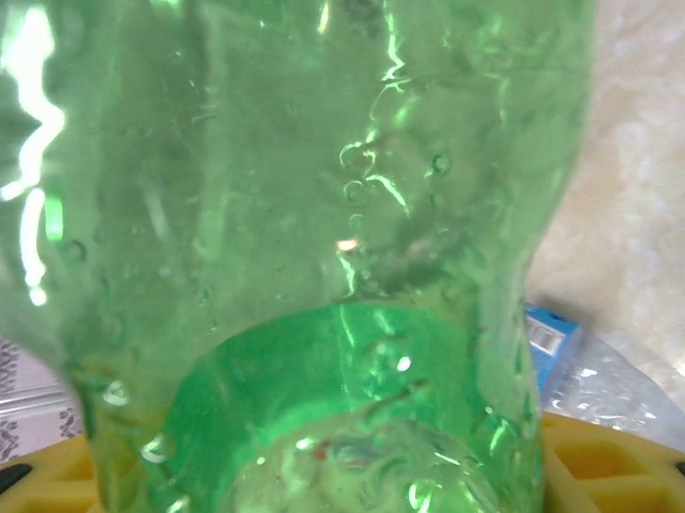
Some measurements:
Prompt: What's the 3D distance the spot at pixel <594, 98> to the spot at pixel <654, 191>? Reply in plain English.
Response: The real-world distance between the spot at pixel <594, 98> and the spot at pixel <654, 191> is approximately 0.086m.

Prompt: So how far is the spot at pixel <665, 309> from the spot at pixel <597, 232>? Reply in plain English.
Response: The real-world distance between the spot at pixel <665, 309> and the spot at pixel <597, 232> is approximately 0.070m.

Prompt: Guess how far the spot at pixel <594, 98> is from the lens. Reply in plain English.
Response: Seen from the camera, the spot at pixel <594, 98> lies at a depth of 0.323m.

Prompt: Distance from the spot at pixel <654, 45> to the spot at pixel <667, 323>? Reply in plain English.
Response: A straight line from the spot at pixel <667, 323> to the spot at pixel <654, 45> would be 0.196m long.

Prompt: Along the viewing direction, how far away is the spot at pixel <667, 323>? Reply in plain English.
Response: From where the picture was taken, the spot at pixel <667, 323> is about 0.290m away.

